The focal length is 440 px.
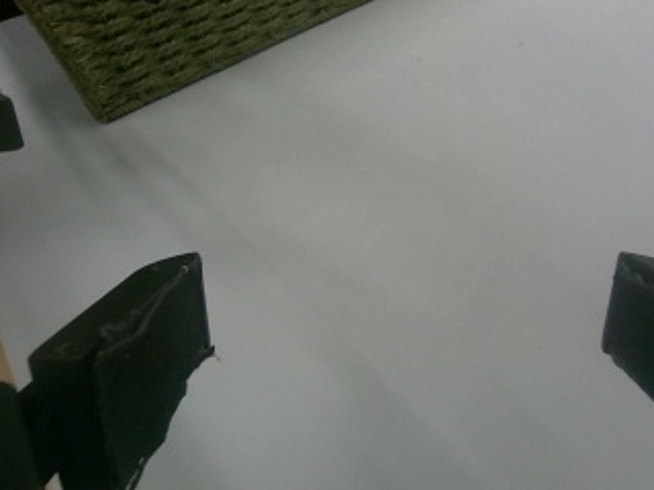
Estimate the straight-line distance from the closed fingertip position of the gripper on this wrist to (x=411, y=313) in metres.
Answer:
0.10

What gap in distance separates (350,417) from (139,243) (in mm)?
151

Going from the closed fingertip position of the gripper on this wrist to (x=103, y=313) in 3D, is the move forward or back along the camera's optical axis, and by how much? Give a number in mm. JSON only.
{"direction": "back", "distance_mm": 39}

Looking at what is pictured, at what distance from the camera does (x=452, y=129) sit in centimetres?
27.5

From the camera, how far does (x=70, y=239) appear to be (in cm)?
26.2

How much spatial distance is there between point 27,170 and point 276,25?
0.653 feet

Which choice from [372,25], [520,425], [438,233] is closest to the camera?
[520,425]

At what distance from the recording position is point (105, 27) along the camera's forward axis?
279 millimetres

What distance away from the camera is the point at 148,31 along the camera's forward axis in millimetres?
295

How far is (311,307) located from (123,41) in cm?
21.2

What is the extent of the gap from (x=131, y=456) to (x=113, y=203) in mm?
234

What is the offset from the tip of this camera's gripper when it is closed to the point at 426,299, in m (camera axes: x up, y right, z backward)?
(-0.017, 0.029, -0.098)

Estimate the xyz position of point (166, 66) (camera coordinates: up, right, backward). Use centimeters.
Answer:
(12.3, -10.9, -31.4)

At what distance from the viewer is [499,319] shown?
7.77 inches

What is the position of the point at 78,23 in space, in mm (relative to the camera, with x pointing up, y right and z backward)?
(129, -144, -270)

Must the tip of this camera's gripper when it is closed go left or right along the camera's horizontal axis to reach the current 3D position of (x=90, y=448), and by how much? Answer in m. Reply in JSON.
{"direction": "left", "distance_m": 0.051}

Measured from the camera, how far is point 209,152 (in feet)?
0.95

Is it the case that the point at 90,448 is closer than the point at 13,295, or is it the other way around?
the point at 90,448

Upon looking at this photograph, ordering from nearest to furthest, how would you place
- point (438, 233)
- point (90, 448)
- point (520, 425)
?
point (90, 448)
point (520, 425)
point (438, 233)

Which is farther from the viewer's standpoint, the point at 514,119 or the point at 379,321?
the point at 514,119

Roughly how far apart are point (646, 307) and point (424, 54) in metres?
0.30

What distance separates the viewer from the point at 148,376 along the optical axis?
0.238 feet

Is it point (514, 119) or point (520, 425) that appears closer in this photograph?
point (520, 425)

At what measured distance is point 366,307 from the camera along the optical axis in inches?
8.30

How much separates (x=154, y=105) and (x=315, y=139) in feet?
0.41

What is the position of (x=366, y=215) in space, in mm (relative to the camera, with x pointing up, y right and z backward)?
(16, 22, -244)

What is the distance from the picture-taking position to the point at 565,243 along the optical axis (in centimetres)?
21.5
